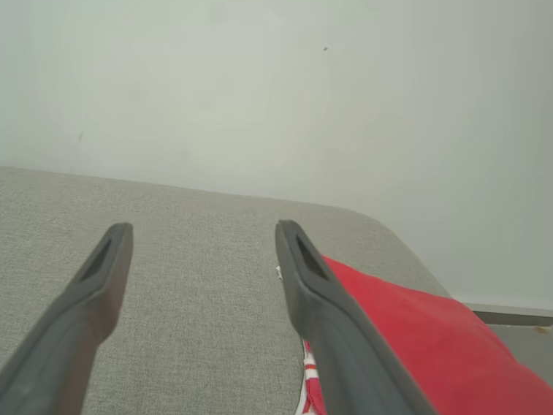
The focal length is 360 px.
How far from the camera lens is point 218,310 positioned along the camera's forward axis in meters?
0.288

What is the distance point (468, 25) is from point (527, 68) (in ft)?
0.445

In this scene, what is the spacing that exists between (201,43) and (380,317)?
461mm

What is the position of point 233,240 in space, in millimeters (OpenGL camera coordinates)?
(-47, -36, -385)

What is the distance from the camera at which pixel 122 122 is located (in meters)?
0.570

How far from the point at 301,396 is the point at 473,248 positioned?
697 mm

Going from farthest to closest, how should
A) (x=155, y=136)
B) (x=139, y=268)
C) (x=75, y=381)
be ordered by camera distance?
(x=155, y=136) → (x=139, y=268) → (x=75, y=381)

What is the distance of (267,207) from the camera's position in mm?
493

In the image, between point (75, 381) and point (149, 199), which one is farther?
point (149, 199)

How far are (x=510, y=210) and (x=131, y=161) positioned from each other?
74.5 cm

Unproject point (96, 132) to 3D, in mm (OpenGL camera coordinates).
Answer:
(-301, 127, -568)

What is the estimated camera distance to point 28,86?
51.7 centimetres

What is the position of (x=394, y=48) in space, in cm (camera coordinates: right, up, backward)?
(18.1, 24.8, -60.5)

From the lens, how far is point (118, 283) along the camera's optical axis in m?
0.087

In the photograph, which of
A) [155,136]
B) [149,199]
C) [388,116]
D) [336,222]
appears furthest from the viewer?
[388,116]

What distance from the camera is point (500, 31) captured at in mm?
625

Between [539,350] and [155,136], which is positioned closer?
[155,136]

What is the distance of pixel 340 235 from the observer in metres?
0.476

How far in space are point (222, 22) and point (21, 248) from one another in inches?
16.87

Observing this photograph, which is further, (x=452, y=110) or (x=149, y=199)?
(x=452, y=110)

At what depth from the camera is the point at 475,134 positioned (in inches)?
27.46

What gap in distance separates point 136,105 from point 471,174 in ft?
2.035

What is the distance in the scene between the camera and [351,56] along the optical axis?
0.598m
